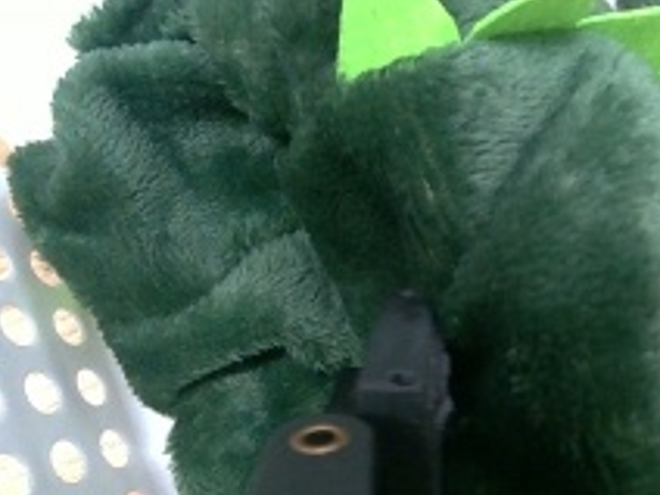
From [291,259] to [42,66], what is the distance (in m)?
0.095

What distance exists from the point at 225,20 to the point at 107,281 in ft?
0.170

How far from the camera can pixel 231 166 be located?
0.138m

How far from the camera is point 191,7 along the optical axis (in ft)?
0.413

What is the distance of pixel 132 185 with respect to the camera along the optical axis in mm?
132

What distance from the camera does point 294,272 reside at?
0.130m

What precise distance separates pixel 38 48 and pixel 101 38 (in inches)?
2.19

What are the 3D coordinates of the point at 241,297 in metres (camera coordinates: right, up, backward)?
(-0.015, -0.009, -0.128)

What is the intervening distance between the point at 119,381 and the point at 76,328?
0.016m

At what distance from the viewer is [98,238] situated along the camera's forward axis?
0.433ft

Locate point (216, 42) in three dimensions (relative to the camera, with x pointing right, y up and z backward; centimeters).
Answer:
(-1.8, 3.4, -12.0)

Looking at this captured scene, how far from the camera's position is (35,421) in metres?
0.137

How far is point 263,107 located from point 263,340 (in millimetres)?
42

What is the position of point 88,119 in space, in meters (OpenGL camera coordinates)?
(-0.041, 0.022, -0.130)

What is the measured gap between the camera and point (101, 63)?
129mm

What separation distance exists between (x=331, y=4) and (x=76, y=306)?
106 mm

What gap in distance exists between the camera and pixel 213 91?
5.18 inches

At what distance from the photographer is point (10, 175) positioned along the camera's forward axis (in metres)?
0.148
